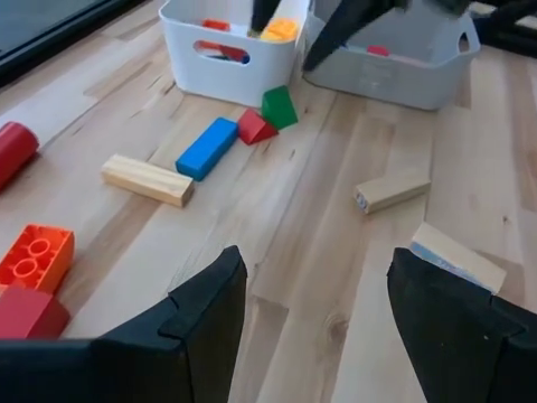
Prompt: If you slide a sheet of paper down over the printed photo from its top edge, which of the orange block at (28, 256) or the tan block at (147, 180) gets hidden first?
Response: the tan block

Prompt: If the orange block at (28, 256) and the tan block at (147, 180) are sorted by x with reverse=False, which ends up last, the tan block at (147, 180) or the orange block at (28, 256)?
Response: the tan block

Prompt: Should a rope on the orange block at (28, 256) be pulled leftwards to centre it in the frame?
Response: no

